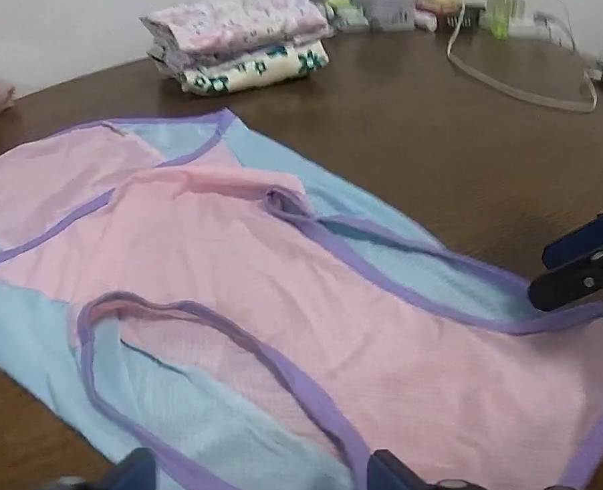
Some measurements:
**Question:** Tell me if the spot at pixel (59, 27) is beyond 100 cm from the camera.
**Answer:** No.

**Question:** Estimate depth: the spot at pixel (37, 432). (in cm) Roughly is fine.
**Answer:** Approximately 20 cm.

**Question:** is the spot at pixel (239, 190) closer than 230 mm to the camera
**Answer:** No.

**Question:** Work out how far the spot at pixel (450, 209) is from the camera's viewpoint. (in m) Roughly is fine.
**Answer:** Approximately 0.35 m.

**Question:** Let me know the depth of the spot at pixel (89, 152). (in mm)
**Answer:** Approximately 414 mm.

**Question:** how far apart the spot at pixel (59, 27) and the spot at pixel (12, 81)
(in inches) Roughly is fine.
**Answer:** Approximately 4 in.

